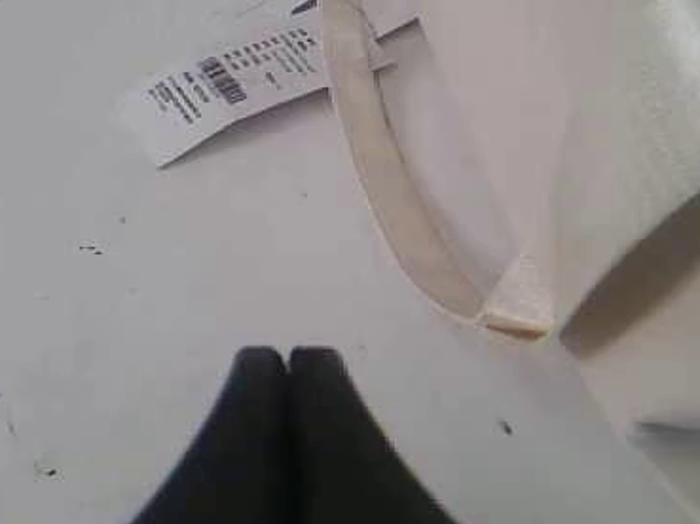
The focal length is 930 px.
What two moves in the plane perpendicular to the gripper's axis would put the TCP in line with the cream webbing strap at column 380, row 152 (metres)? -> You'd move 0.036 m to the right and 0.039 m down.
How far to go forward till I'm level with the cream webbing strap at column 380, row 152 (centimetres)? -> 20.8 cm or so.
